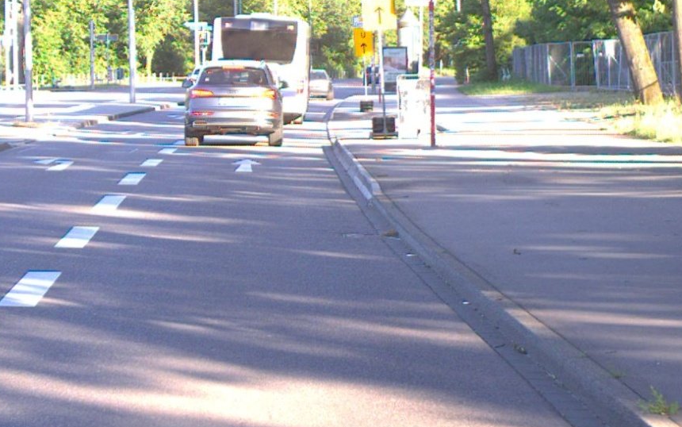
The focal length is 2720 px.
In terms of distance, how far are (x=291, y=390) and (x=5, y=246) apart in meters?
9.70

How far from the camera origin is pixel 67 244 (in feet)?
74.0

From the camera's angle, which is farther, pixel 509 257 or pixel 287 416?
pixel 509 257

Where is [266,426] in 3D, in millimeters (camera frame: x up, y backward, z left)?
(-899, -11602, 318)

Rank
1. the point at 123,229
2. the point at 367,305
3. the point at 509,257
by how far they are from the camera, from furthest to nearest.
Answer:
the point at 123,229 → the point at 509,257 → the point at 367,305

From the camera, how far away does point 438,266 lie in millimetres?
20700

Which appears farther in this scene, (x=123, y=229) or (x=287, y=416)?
(x=123, y=229)

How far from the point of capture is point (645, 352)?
1354 centimetres

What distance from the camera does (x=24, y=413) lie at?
39.0 feet

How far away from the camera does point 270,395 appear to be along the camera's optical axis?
12.7 metres

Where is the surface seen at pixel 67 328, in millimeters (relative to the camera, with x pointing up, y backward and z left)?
(-655, -15648, 1579)

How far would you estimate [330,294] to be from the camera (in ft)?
59.2

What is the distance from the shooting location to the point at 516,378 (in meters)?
13.3

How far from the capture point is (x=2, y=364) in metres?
13.7

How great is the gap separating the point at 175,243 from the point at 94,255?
1.56 meters

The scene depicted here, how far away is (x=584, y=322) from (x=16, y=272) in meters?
5.77

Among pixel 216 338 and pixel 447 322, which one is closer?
pixel 216 338

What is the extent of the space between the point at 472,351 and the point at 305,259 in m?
6.51

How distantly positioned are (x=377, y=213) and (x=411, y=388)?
14718mm

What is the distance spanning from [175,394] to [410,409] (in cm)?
119

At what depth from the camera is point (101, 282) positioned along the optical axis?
742 inches

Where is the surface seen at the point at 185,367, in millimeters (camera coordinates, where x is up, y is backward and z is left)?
(-774, -13819, 792)

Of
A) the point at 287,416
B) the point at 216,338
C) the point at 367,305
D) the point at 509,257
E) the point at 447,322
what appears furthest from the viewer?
the point at 509,257
